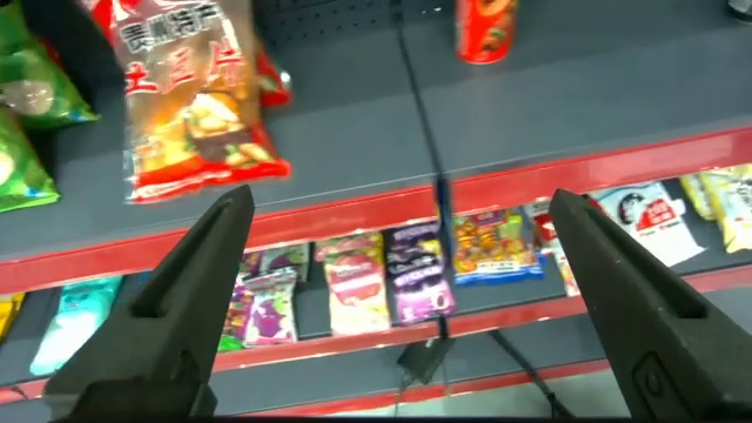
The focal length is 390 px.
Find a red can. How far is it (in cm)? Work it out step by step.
Pixel: (474, 48)
Opposite edges: (457, 32), (512, 32)
Apparent span = 512 - 457 = 55 px
Actual span ≈ 6.4 cm
Distance from the camera = focal length × actual span / apparent span = 390 × 6.4 / 55 = 45.4 cm
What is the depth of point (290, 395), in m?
1.027
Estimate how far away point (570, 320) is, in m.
1.068
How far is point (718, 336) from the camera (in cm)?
7.1
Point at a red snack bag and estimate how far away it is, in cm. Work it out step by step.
Pixel: (200, 142)
Opposite edges: (127, 101), (258, 89)
Apparent span = √((258 - 127)² + (101 - 89)²) = 132 px
Actual span ≈ 14.3 cm
Distance from the camera = focal length × actual span / apparent span = 390 × 14.3 / 132 = 42.2 cm
